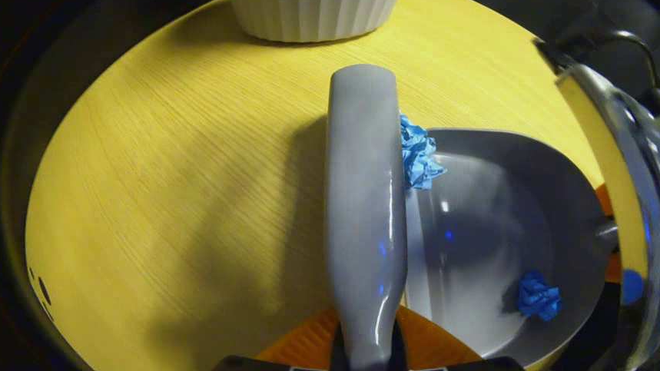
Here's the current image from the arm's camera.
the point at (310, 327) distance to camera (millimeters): 101
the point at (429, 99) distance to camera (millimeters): 187
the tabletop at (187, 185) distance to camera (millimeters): 176
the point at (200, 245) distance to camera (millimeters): 165
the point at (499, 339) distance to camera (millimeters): 137
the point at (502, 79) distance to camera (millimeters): 199
